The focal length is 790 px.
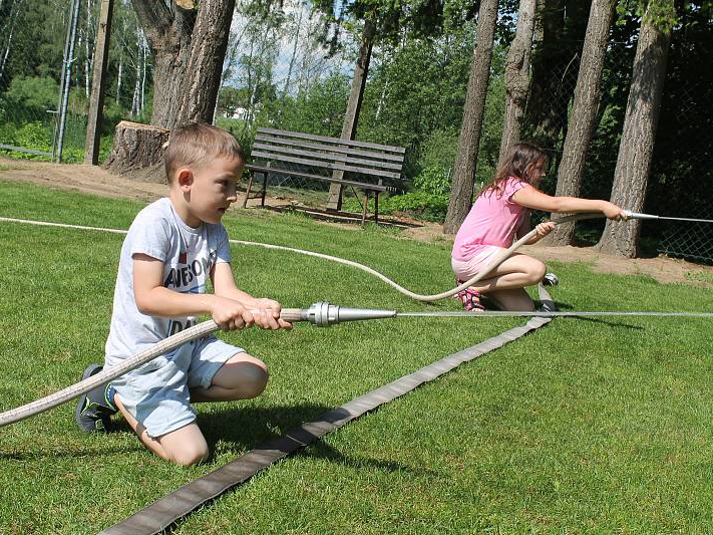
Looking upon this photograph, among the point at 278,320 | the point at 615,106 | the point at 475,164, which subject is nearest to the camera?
the point at 278,320

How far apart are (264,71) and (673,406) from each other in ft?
75.4

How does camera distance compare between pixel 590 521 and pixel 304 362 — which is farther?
pixel 304 362

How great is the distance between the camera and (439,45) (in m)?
29.5

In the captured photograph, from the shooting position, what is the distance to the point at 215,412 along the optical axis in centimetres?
339

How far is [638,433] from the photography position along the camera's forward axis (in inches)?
144

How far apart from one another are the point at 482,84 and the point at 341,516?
9116 mm

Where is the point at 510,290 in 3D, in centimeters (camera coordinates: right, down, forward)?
(125, 19, 640)

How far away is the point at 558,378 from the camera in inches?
174

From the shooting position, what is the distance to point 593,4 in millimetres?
10115

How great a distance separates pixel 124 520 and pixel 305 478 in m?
0.68

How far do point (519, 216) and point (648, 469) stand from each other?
3.27 meters

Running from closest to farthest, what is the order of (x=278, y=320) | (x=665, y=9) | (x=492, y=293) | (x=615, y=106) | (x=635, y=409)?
(x=278, y=320) → (x=635, y=409) → (x=492, y=293) → (x=665, y=9) → (x=615, y=106)

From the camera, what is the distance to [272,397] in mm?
3583

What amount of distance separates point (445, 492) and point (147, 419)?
3.63 ft

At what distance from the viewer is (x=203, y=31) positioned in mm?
11258

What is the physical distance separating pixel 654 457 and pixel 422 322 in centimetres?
227

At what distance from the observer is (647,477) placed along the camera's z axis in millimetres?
3149

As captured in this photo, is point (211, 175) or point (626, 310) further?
point (626, 310)

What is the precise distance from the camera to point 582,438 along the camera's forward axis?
3497 mm

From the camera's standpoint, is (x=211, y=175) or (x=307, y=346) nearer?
(x=211, y=175)

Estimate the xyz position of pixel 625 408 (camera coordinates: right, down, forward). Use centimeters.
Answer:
(137, 72, 403)

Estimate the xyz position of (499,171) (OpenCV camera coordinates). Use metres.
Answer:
(1.16, -0.78, 6.40)
